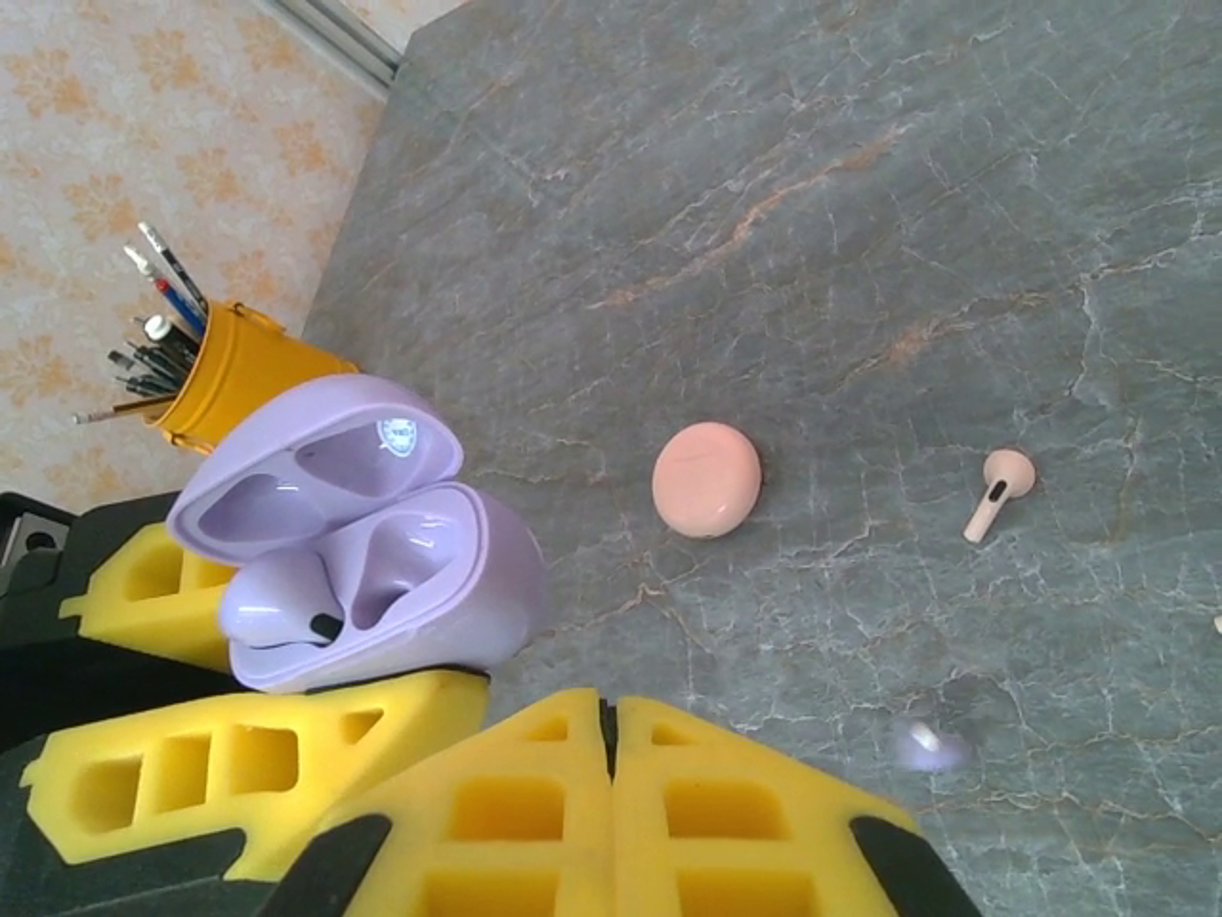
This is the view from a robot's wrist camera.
### For my lab report, what is the width of the case lid? Report lengths in centimeters. Just the number.
2.3

### The earbud seen at <277, 600> width? Report lengths in centimeters. Just the number.
1.6

### How far is it from the case lid seen at <337, 447> over to the earbud seen at <277, 600>? Report lengths in centimeters. Just the number.
2.3

### The earbud seen at <277, 600> — depth? Report lengths in centimeters. Just the number.
10.4

